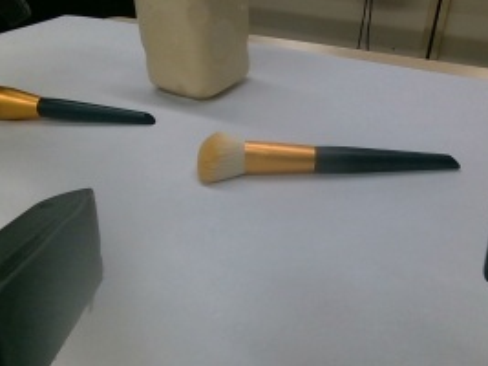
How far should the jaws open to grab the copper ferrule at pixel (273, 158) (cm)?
about 1.9 centimeters
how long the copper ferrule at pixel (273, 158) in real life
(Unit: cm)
about 4.5 centimeters
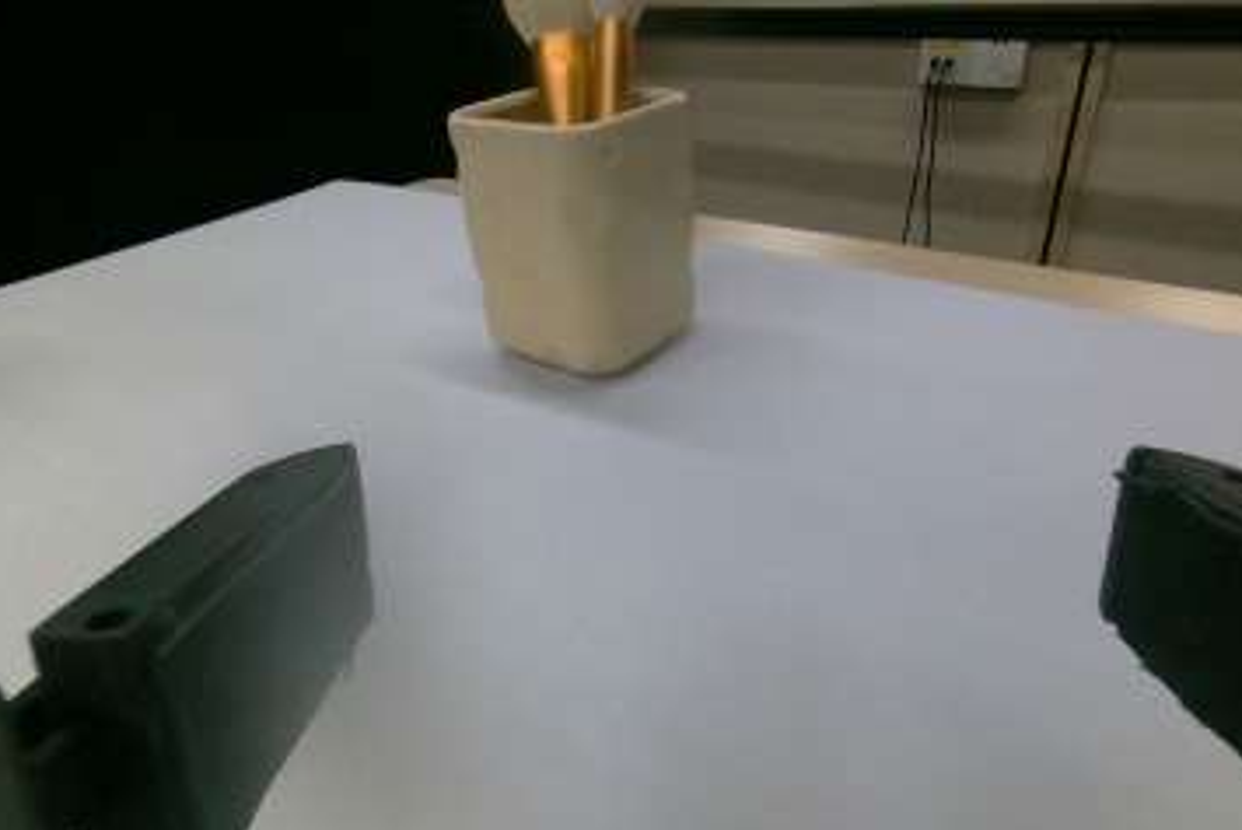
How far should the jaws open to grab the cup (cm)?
about 9.5 centimeters
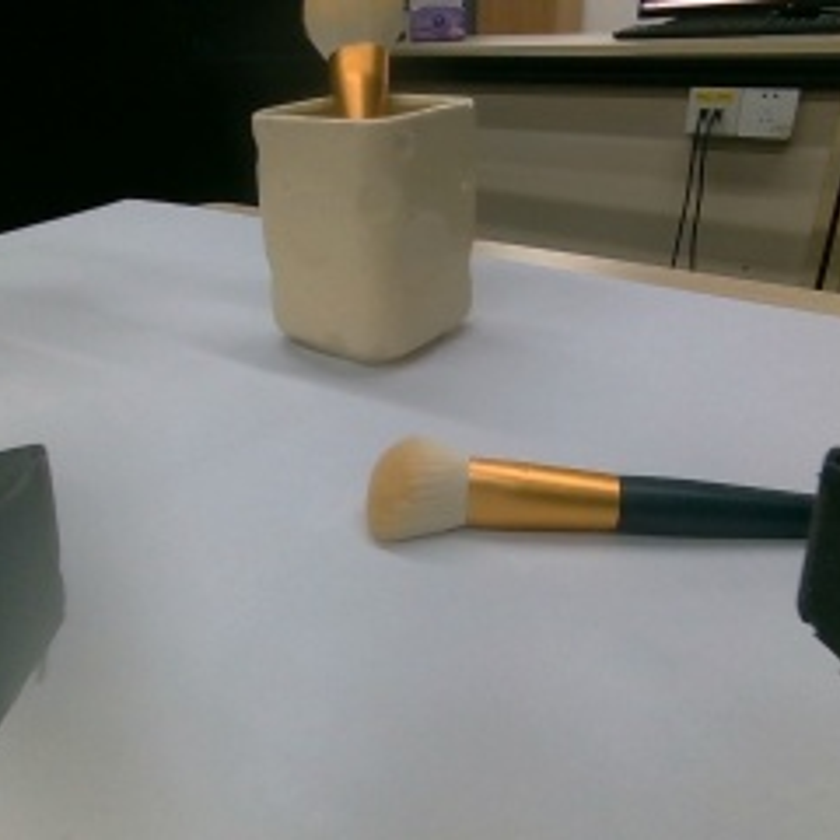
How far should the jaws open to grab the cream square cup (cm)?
about 9.7 centimeters
